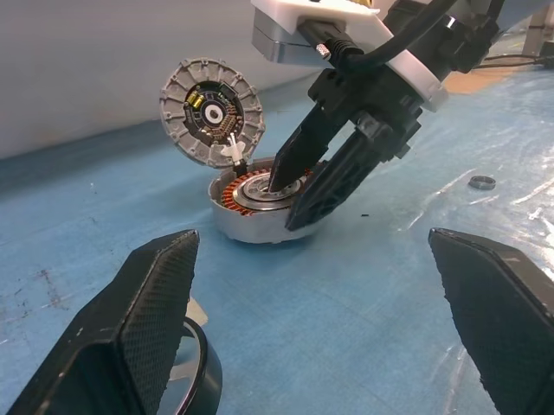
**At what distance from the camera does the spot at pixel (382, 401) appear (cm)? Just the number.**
14.5

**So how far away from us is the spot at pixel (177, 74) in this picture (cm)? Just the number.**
25.7

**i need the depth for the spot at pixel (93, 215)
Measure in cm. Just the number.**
31.3

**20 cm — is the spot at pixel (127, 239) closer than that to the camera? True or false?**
false

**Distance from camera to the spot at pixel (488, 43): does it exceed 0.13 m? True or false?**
true

